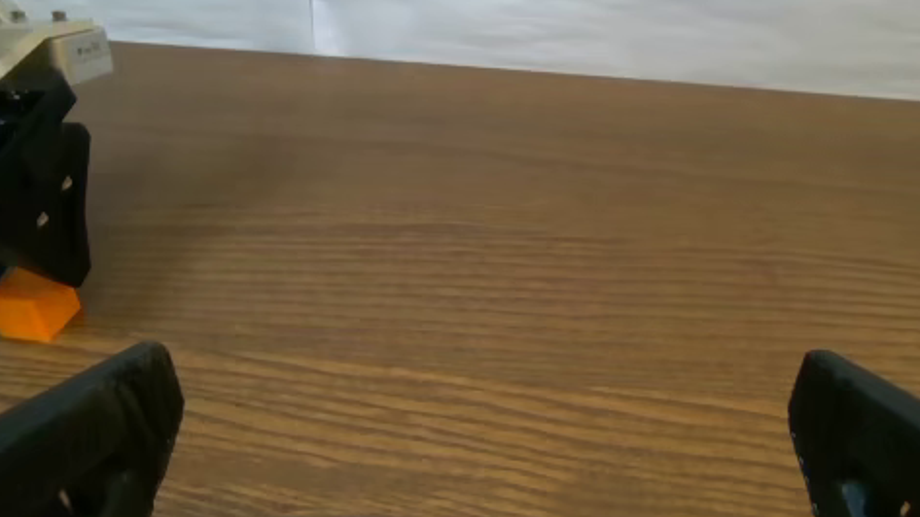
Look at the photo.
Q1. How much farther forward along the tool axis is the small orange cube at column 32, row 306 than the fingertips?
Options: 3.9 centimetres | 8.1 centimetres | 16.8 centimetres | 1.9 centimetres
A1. 16.8 centimetres

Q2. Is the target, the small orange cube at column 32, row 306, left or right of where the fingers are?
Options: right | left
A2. left

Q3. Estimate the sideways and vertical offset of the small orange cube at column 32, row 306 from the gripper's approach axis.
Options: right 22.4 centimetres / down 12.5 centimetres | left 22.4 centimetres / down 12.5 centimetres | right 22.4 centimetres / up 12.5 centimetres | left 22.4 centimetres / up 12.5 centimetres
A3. left 22.4 centimetres / down 12.5 centimetres

